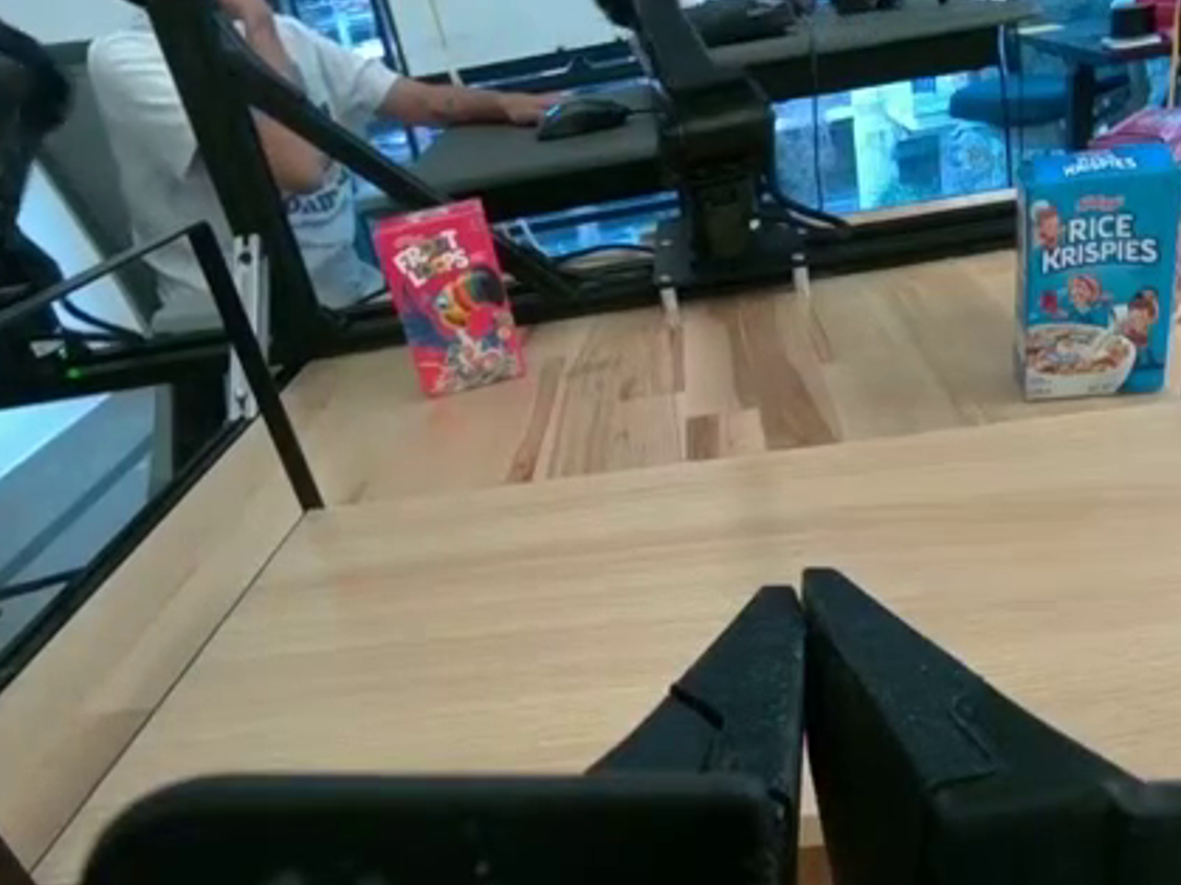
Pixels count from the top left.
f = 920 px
In an upside-down mirrored copy of this picture, flipped only top to bottom, which half holds the blue box at <1100, 198>: left or right? right
Suppose the picture is rotated 270 degrees counterclockwise. Is the blue box at <1100, 198> then in the bottom or top half? bottom
